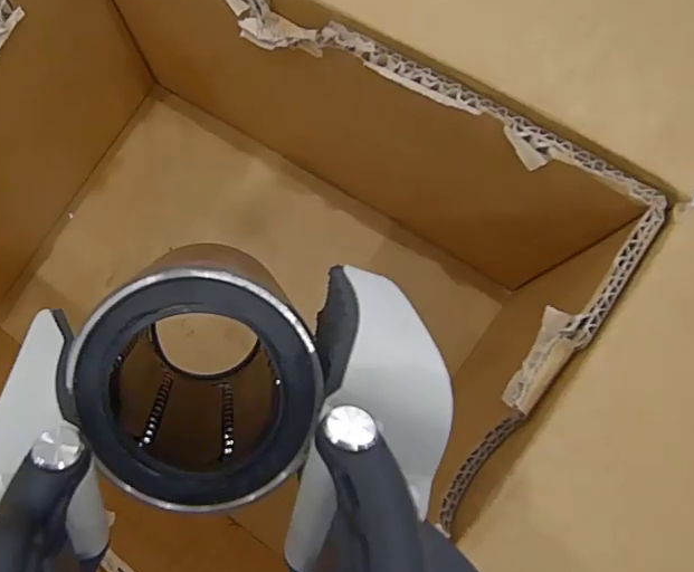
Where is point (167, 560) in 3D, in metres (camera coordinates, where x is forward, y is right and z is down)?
(0.218, -0.078, 0.122)

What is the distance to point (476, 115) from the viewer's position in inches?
8.69

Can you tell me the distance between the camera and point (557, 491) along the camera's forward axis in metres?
0.191

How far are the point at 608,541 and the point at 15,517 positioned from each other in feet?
0.613

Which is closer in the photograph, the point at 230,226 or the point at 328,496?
the point at 328,496

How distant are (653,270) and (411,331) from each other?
0.451ft

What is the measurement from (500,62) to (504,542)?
17.1cm

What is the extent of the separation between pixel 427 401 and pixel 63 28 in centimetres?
29.5

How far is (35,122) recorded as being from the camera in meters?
0.288

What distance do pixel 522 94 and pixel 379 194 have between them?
137 mm

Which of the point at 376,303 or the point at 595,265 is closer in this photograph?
the point at 376,303

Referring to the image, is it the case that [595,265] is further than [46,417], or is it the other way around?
[595,265]

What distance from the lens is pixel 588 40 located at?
8.61 inches

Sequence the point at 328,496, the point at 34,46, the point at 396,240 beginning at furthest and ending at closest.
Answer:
the point at 396,240, the point at 34,46, the point at 328,496

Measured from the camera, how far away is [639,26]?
22.1cm

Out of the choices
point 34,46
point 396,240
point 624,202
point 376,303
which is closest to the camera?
point 376,303

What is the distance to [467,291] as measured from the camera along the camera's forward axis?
1.170 ft

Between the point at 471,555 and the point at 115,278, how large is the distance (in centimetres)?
28.1

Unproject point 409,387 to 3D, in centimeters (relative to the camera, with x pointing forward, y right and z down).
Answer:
(9.5, 1.0, 1.7)

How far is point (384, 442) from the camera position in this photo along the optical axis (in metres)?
0.087

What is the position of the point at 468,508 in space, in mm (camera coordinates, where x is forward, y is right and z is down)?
(201, 43, 80)

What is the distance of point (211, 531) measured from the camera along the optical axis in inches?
11.12

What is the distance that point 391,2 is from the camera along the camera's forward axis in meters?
0.220
